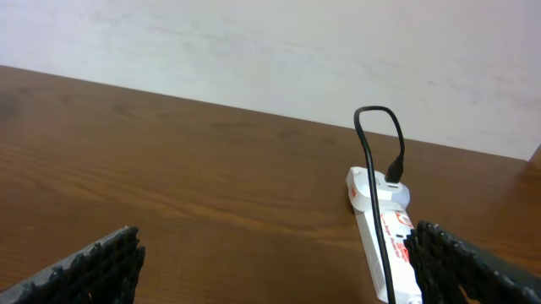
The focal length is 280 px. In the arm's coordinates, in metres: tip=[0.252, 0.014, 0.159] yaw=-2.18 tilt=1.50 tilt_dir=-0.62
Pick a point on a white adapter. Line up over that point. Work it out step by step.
White adapter: pixel (393, 192)
Where the gripper would land: below the picture
Offset right in the picture ≈ 0.166 m
Offset up in the picture ≈ 0.200 m
Picture right, in the arm's axes = (cos(yaw), sin(yaw)) = (cos(-2.18), sin(-2.18)) = (-0.572, -0.820)
Picture up, in the arm's axes = (-sin(yaw), cos(yaw)) = (0.820, -0.572)
Move = offset right · picture right + offset up · picture up = 0.166 · (-0.572, -0.820) + 0.200 · (0.820, -0.572) = (0.069, -0.251) m
New position = tip + move = (0.252, 0.014) + (0.069, -0.251) = (0.321, -0.237) m
Length of the move = √(0.069² + (-0.251)²) = 0.260 m
Lined up before the move (within 0.02 m)? 0.260 ≥ 0.02, so no
